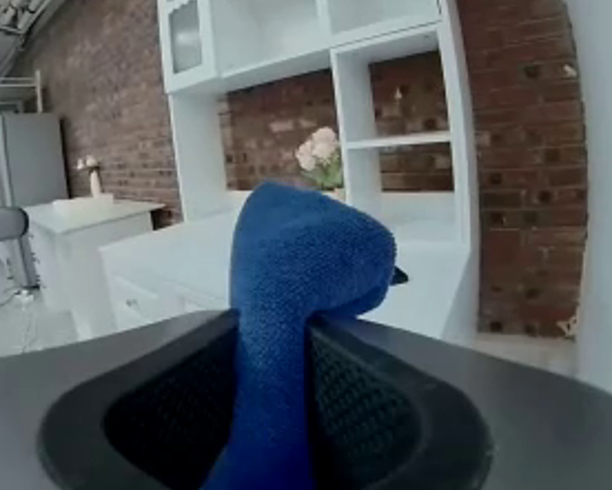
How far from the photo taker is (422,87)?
0.95m

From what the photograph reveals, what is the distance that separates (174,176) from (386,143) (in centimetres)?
134.6

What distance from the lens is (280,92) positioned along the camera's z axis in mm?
1216

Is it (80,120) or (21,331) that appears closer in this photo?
(21,331)

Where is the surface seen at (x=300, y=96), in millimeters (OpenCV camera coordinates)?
(-15, -555, 1179)

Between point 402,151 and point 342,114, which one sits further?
point 402,151

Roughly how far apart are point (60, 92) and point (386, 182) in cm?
301.1

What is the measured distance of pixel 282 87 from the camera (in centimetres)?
120.3

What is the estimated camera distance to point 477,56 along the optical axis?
2.730 ft

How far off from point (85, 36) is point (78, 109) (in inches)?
23.98

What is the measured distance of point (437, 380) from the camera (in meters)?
0.07

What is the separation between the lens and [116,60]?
1.77 meters

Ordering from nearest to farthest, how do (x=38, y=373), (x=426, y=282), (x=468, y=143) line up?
(x=38, y=373) < (x=426, y=282) < (x=468, y=143)

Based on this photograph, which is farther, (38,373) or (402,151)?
(402,151)

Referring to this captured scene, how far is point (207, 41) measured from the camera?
0.93 meters

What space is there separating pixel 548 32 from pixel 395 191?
678 millimetres

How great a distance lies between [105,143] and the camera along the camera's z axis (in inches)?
82.14

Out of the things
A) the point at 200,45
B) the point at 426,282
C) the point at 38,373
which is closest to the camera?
the point at 38,373

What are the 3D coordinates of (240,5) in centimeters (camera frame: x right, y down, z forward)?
(-22.8, -84.6, 98.1)

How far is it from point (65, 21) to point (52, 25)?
1.341 ft

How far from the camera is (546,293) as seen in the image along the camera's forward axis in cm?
97.7

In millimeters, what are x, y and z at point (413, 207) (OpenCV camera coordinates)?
(329, -106, 1014)

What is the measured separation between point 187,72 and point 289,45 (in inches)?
15.09
